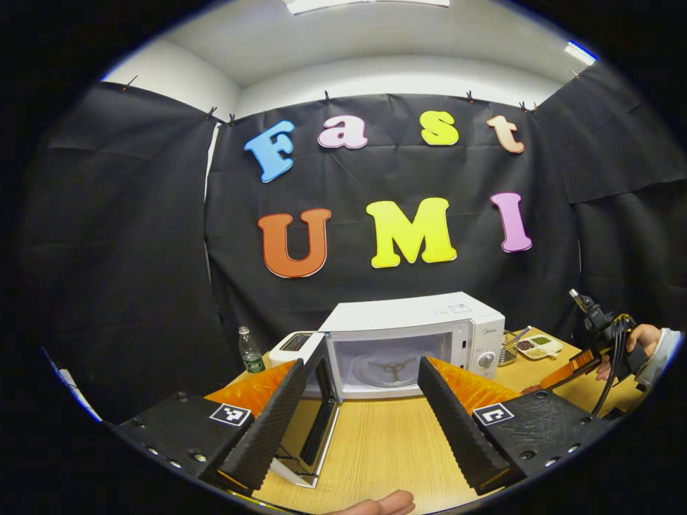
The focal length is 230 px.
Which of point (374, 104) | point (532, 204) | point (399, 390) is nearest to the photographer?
point (399, 390)

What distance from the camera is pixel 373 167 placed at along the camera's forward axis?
92.6cm

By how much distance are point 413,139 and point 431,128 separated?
0.133 meters

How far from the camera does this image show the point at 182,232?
78.7cm

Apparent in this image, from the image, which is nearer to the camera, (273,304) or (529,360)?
(529,360)

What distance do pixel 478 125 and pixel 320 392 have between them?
4.586ft

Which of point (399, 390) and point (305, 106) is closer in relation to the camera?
point (399, 390)

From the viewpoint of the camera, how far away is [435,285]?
34.18 inches

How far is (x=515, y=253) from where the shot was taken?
799 mm

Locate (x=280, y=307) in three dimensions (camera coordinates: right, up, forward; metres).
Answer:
(-0.265, -0.233, 0.912)

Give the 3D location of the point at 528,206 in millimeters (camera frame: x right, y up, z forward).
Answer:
(854, 281, 786)

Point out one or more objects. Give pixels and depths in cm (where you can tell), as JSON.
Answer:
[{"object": "water bottle", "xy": [248, 350]}, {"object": "toaster", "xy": [291, 343], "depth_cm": 58.0}, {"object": "white microwave", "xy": [413, 332], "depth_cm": 42.6}]

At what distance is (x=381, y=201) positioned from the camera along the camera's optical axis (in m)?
0.914

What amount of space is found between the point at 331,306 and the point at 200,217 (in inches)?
29.11

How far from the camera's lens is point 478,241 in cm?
83.6

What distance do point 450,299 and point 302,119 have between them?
116.4cm

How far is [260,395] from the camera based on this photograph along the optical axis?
9.1 cm

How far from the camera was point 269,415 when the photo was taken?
0.073m
